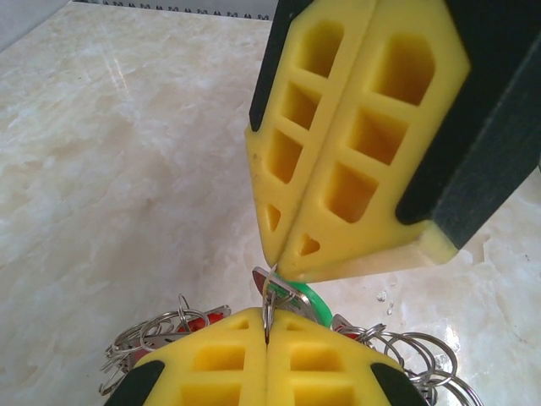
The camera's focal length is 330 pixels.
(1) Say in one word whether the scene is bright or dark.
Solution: Bright
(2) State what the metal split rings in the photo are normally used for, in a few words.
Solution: Holding keys together
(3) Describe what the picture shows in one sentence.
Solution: Yellow and black gripper fingers are positioned over a pile of metal rings with some red and green pieces on a cream marble-look surface.
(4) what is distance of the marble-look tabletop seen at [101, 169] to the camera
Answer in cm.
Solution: about 33.8 cm
